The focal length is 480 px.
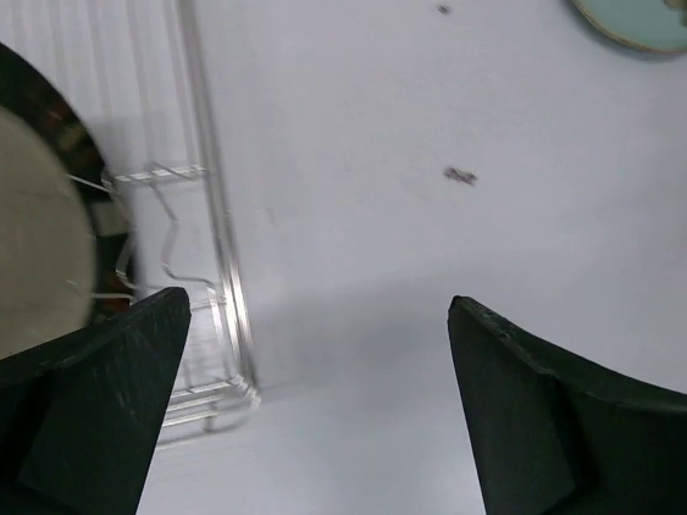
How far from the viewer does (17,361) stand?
8.8 centimetres

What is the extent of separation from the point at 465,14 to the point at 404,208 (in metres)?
0.208

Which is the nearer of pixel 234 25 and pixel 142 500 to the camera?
pixel 142 500

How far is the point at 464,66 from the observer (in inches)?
17.92

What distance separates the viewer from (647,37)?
478 mm

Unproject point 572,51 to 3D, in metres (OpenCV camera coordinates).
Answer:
(0.230, -0.206, 0.476)

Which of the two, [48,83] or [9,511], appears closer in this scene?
[9,511]

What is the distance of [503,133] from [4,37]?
0.445m

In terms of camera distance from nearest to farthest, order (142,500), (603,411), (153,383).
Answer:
(603,411) < (153,383) < (142,500)

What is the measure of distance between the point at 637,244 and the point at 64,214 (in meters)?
0.485

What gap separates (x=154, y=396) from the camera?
0.124m

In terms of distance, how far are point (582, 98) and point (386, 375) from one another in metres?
0.331

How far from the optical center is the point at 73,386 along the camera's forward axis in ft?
0.283

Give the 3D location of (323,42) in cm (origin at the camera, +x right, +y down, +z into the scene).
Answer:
(-1.8, -19.9, 43.7)

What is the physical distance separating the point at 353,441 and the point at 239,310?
0.141 metres

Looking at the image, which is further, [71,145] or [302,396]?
[302,396]

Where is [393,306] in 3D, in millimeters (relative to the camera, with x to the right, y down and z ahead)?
(43, 42, 413)

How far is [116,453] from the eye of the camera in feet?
0.341

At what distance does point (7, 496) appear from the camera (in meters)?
0.071

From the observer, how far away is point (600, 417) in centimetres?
6.4

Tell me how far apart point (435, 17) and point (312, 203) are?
22.2 cm

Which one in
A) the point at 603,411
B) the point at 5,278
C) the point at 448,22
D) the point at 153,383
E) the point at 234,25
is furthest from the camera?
the point at 448,22

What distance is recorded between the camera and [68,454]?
0.085 meters
